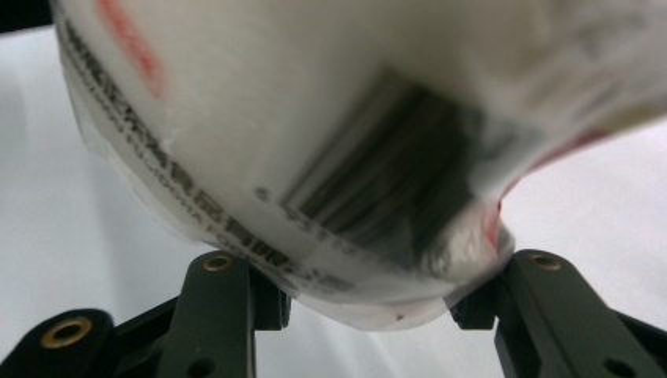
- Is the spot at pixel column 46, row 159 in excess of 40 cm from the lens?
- No
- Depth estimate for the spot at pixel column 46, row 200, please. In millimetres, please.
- ~184 mm
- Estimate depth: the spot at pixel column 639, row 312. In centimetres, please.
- ~15.3 cm
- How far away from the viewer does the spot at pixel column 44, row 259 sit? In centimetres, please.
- ~16.3 cm
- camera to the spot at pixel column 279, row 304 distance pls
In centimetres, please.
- ~7.7 cm
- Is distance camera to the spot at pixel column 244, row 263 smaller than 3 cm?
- No
